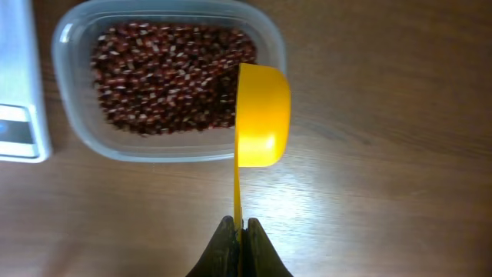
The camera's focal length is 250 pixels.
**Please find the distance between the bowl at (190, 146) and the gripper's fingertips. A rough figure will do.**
roughly 13 centimeters

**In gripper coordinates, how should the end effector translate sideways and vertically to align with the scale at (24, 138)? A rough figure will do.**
It's 21 centimeters left and 3 centimeters down in the gripper's frame.

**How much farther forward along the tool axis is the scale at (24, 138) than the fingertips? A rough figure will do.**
Still 14 centimeters.

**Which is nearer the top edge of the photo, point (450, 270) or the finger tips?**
The finger tips are closer to the top edge than point (450, 270).

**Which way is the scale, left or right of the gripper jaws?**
Left, I think.

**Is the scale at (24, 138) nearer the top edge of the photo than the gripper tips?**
Yes.

